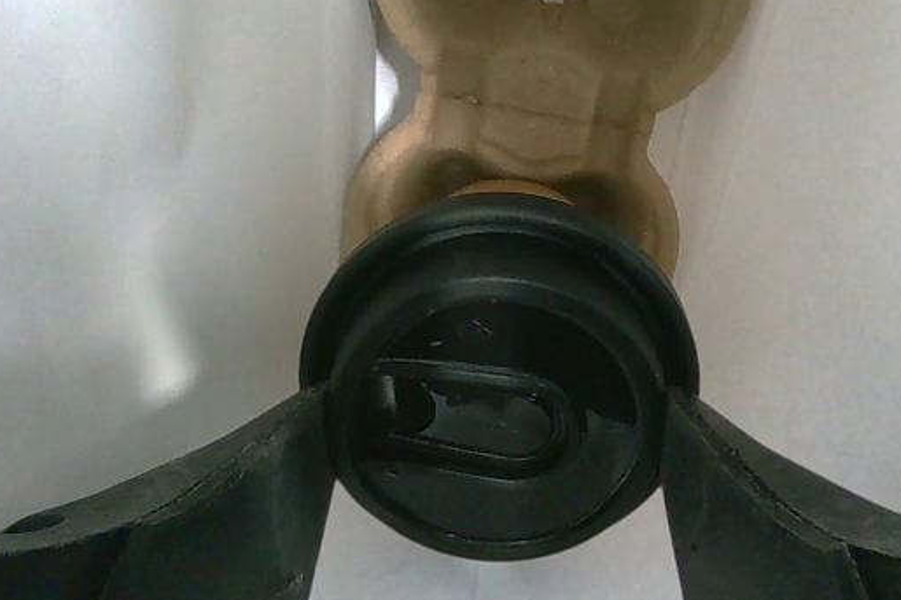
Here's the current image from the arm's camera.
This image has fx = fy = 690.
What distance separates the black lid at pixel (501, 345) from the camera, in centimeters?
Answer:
13.7
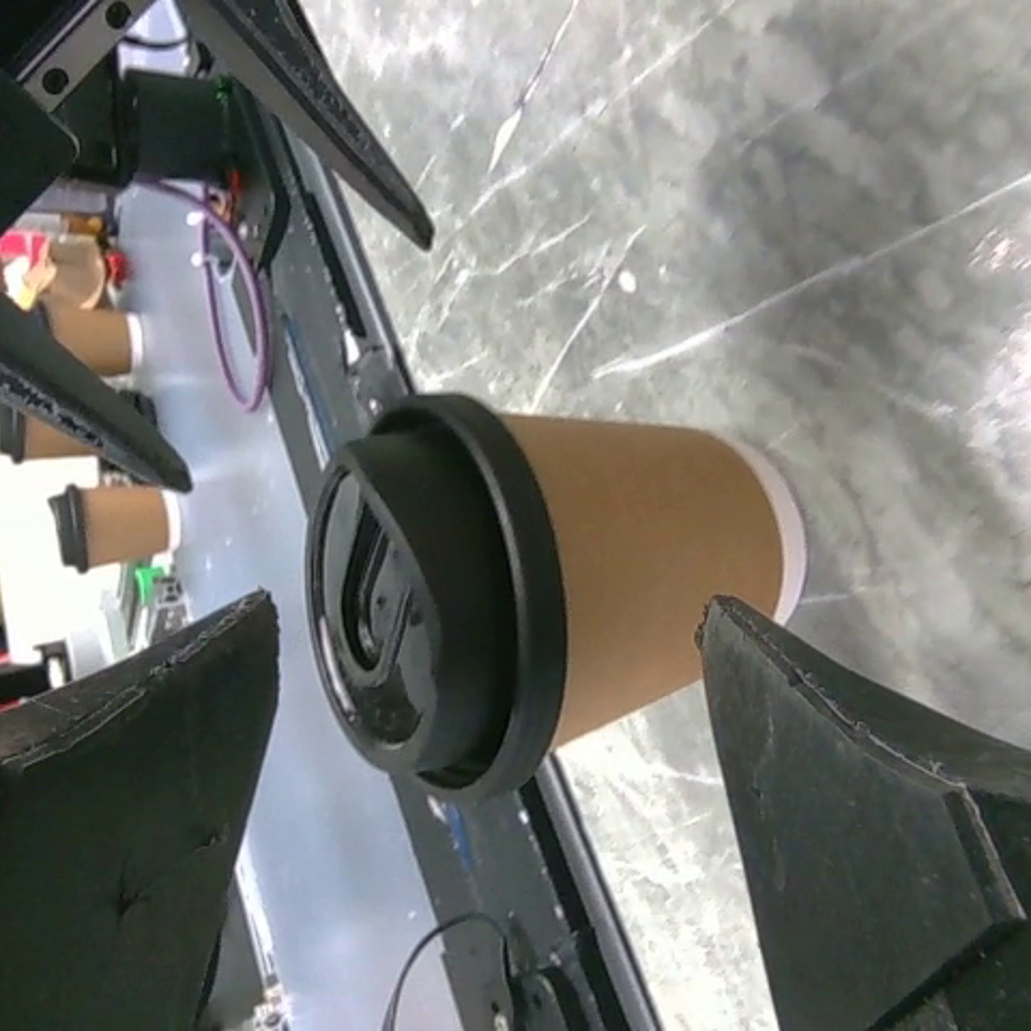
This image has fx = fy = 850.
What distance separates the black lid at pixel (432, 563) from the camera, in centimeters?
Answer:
15.2
